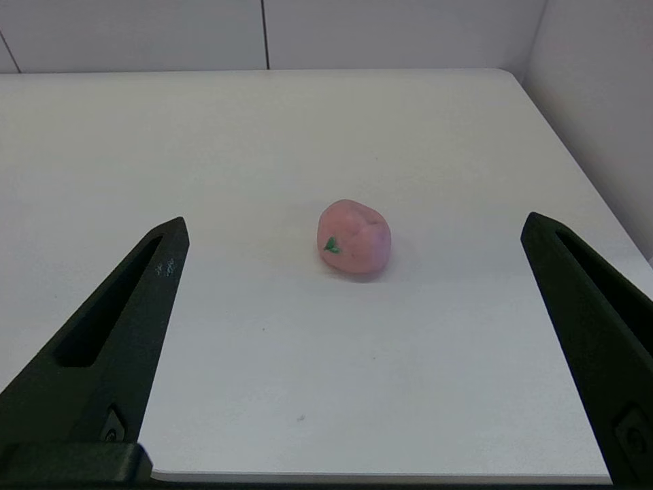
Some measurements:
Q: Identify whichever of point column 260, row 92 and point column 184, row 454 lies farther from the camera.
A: Point column 260, row 92
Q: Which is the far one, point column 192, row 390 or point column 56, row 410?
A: Point column 192, row 390
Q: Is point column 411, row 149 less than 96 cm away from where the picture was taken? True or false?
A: True
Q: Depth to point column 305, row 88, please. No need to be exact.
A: About 60 cm
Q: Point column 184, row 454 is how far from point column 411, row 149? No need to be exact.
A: About 37 cm
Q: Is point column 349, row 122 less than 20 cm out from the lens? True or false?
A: False
